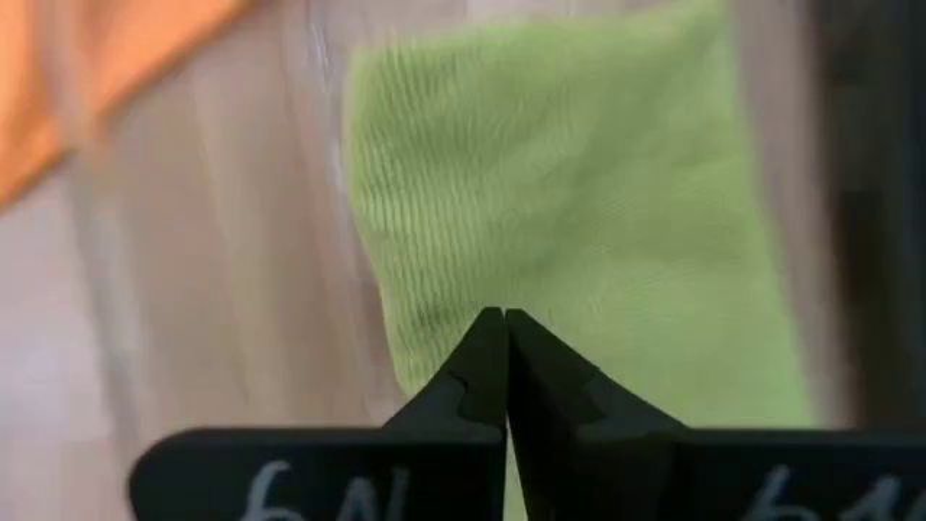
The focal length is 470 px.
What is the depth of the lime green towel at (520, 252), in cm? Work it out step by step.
Physical size ≈ 11.7 cm
Edge pixels: (378, 285), (760, 199)
Apparent size = √((760 - 378)² + (285 - 199)²) = 392 px
Distance = focal length · physical size / apparent size = 470 · 11.7 / 392 = 14.0 cm
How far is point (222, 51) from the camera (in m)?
0.16
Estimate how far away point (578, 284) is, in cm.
14.0
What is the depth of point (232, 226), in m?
0.16
